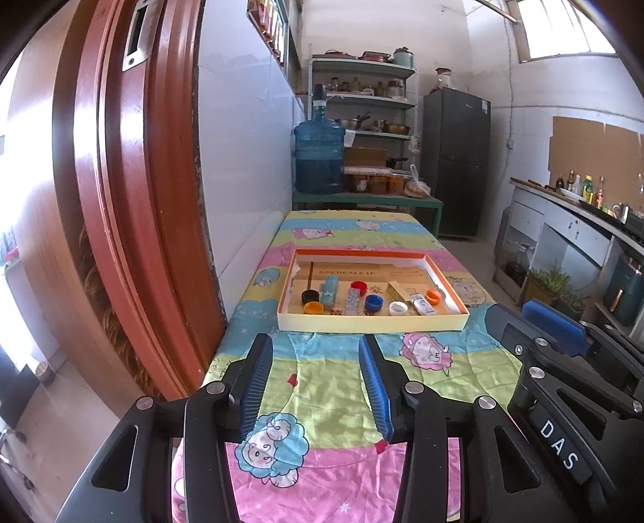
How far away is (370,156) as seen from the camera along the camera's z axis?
1.245 metres

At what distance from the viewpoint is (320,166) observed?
3.903 ft

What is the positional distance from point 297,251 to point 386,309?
0.780 ft

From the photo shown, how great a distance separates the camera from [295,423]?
231 millimetres

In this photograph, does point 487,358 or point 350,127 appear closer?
point 487,358

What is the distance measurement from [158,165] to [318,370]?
295 millimetres

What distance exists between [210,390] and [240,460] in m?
0.183

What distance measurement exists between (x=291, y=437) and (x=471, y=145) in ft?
8.200

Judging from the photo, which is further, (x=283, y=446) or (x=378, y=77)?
(x=378, y=77)

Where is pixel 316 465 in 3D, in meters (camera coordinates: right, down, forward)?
(-0.001, 0.182, 0.188)

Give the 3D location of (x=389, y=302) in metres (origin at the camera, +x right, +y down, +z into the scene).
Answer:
(0.126, 0.047, 0.420)

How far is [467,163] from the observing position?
72.22 inches

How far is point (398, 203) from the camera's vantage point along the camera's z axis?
1.203 meters

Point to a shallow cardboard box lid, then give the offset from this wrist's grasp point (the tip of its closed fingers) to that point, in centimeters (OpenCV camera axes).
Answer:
(372, 322), offset (7.9, 3.2, 21.3)

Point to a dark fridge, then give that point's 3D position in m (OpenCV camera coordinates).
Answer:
[457, 161], at (1.278, -1.041, 1.834)

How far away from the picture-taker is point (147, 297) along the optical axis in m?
0.246

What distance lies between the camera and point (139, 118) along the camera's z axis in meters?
0.151

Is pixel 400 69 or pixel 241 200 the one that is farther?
pixel 400 69

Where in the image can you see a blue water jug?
(319, 157)

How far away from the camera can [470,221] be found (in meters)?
2.114
